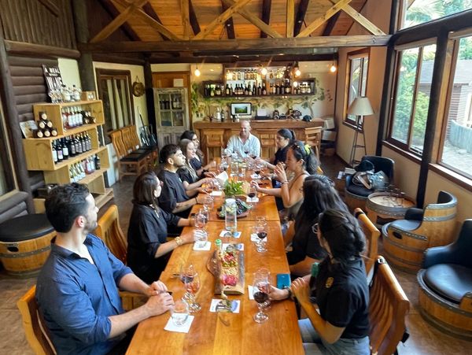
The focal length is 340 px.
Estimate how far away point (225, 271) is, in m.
2.107
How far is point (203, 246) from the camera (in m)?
2.533
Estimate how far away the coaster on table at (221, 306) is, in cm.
186.8
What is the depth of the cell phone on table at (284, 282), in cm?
206.8
